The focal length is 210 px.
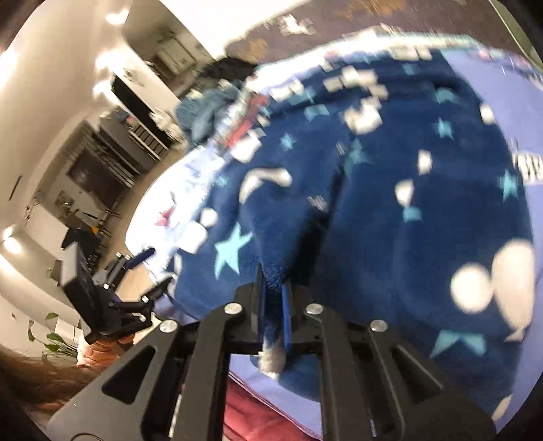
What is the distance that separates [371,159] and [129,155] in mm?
4900

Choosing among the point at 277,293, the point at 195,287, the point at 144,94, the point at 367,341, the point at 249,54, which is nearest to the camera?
the point at 367,341

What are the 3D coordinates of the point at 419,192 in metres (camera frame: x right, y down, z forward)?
(0.117, -0.018, 0.135)

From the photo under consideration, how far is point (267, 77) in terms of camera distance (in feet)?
3.284

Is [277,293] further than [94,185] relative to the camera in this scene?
No

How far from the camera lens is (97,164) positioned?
3.718 metres

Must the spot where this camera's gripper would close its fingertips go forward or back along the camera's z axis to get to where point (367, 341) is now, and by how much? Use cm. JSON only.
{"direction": "back", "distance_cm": 6.4}

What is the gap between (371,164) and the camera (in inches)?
7.11

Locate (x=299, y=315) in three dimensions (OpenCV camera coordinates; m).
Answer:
(0.012, 0.043, 0.082)

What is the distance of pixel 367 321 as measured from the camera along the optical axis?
106mm

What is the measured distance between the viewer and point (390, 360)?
0.164ft

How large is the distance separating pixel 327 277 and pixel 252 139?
0.321 metres

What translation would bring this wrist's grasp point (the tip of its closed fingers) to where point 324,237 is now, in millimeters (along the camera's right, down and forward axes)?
(39, -20, 27)

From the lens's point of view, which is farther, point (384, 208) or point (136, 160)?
point (136, 160)

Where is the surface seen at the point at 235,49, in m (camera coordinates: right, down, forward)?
(-0.293, -1.309, 1.245)

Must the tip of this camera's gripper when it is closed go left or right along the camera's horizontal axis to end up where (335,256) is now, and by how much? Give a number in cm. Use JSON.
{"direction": "right", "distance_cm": 4.4}

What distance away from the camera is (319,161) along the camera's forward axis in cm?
22.6

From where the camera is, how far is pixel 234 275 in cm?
18.6

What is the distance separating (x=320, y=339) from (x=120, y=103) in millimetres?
5015

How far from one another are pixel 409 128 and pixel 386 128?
29 mm

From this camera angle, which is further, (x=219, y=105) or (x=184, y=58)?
(x=184, y=58)

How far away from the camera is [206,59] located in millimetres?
2931

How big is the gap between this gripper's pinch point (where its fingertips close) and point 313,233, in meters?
0.048

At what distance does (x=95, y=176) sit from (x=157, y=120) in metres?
2.541

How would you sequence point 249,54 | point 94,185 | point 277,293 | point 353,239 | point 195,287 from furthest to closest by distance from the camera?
point 94,185 → point 249,54 → point 195,287 → point 353,239 → point 277,293

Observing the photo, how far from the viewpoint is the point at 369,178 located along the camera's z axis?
0.171 metres

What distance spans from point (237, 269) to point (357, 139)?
0.627 ft
